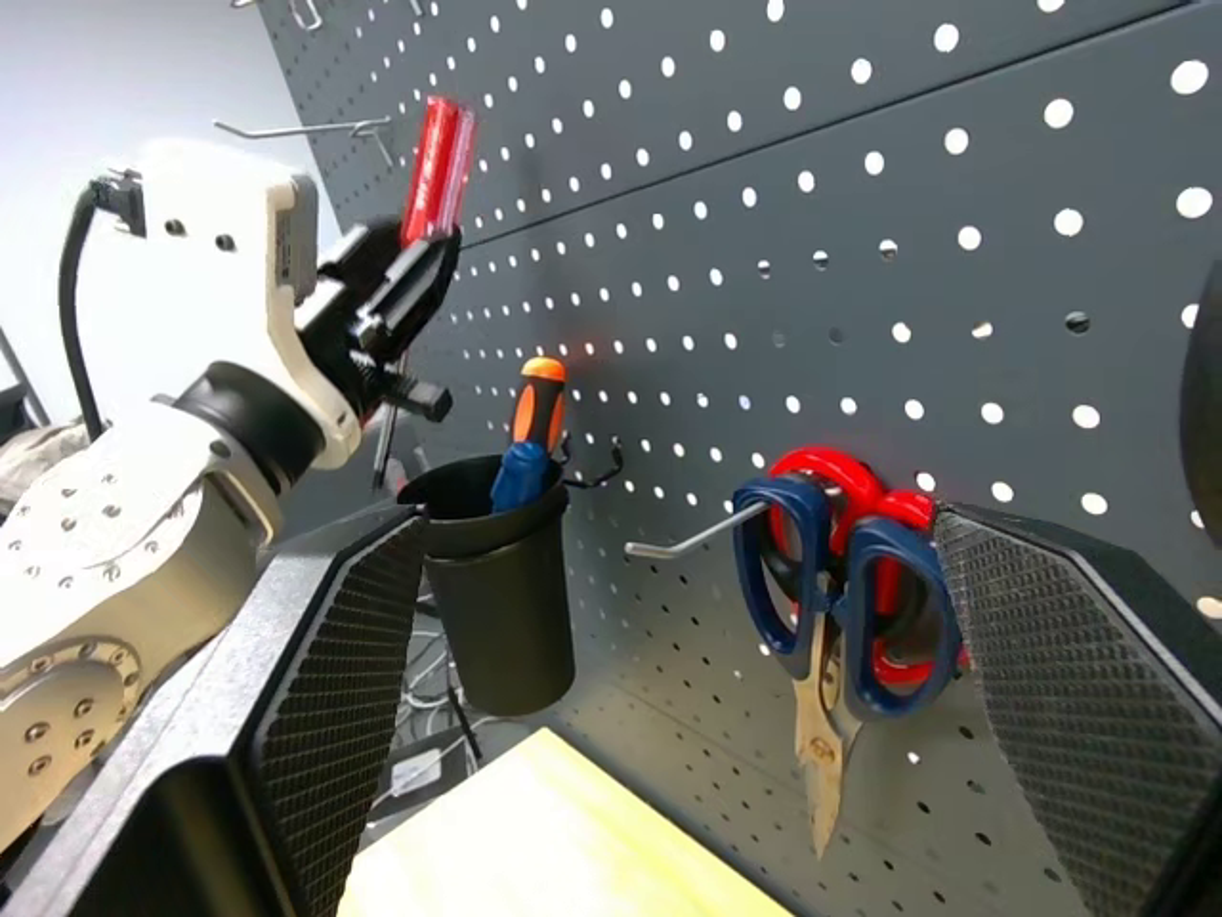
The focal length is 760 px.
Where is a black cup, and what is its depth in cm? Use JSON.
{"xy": [493, 564], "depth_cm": 31.8}
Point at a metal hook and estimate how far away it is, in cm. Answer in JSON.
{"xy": [745, 514], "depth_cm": 23.4}
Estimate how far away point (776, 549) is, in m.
0.257
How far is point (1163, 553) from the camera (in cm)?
18.2
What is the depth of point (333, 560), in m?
0.079
